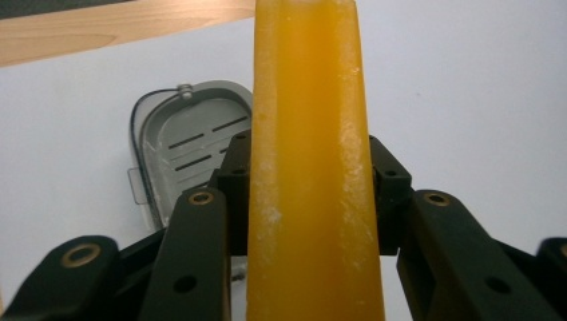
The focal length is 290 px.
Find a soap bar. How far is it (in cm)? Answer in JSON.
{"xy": [313, 256], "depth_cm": 6.9}
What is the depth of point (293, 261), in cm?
6.9
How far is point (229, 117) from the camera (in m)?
0.199
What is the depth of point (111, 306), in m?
0.057
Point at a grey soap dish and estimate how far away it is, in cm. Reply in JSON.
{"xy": [187, 118], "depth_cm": 20.0}
